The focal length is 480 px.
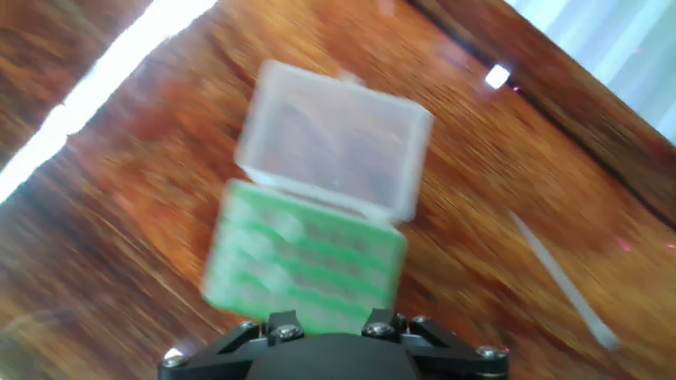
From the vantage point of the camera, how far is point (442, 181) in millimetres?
471

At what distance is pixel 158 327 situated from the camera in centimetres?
46.9

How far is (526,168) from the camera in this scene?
0.471 m

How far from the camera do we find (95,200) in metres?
0.470

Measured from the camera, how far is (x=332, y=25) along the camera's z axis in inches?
18.59

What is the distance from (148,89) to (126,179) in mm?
92

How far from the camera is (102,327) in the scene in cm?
46.9

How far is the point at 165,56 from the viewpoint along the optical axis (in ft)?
1.545

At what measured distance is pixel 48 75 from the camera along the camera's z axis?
1.542 feet

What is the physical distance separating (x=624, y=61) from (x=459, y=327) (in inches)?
12.19

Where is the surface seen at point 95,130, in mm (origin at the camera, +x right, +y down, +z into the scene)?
(-241, -54, 470)

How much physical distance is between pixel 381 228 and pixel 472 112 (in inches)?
7.76

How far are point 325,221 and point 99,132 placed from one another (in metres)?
0.274

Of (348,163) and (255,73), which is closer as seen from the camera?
(348,163)

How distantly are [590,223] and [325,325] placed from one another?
0.297 m

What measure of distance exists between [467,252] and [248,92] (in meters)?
0.267

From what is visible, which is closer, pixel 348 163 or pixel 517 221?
pixel 348 163

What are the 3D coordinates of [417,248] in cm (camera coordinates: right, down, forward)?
(7.5, 6.2, 47.0)

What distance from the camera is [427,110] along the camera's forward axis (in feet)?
1.547

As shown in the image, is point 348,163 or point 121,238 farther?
point 121,238

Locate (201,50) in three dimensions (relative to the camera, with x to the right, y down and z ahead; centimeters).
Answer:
(-13.8, -13.4, 47.1)
